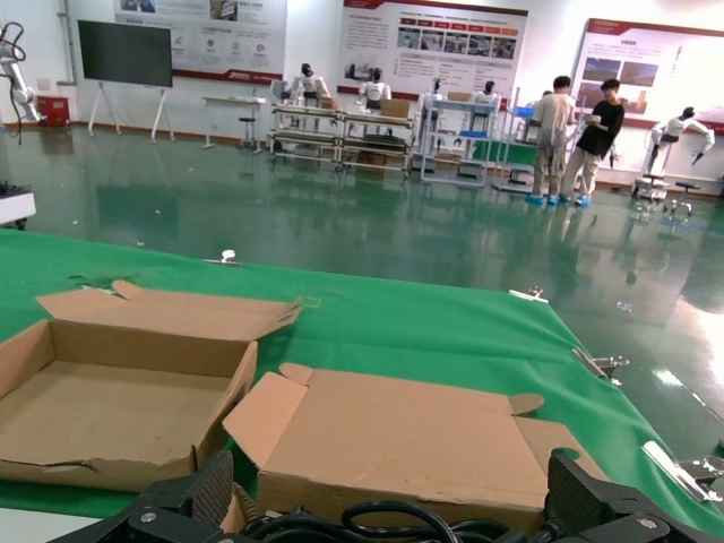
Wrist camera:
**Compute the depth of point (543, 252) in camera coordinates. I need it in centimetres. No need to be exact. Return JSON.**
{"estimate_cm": 403}

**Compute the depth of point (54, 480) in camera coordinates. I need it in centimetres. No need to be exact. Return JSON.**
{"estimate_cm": 34}

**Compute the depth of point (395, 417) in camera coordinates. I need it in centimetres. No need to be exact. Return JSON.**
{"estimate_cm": 45}

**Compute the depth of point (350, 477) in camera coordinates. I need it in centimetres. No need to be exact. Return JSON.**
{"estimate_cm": 34}

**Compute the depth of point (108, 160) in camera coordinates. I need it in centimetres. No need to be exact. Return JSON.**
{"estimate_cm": 518}

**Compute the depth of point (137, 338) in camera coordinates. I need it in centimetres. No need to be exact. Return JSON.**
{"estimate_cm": 51}

